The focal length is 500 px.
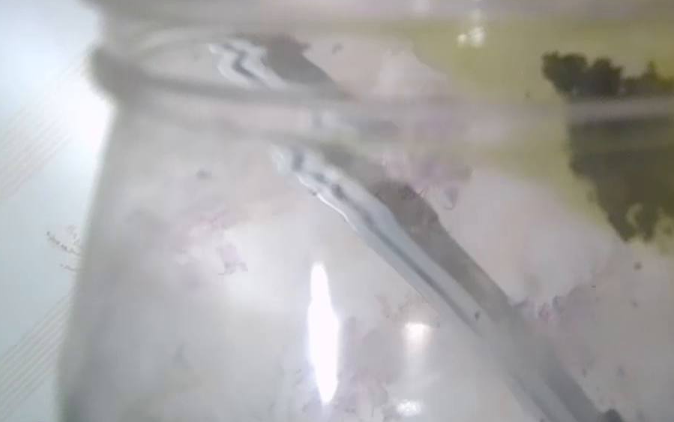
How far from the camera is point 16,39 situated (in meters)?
0.402

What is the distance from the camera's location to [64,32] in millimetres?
402

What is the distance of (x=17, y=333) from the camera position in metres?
0.469

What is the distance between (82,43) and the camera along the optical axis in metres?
0.405

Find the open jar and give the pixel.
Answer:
[409,281]

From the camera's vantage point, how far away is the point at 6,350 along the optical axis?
1.551ft

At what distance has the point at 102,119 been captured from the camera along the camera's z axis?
0.422 metres
